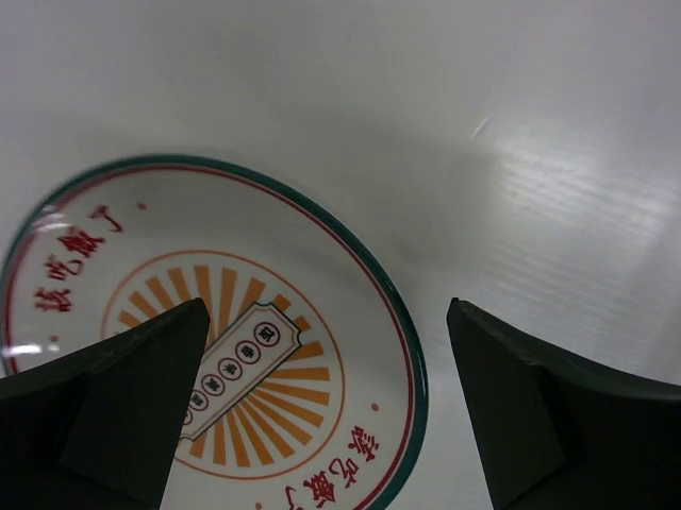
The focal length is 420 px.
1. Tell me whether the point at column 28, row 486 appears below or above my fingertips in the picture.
Below.
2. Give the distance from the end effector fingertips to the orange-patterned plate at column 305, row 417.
About 81 mm.
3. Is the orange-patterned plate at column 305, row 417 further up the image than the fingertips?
No.
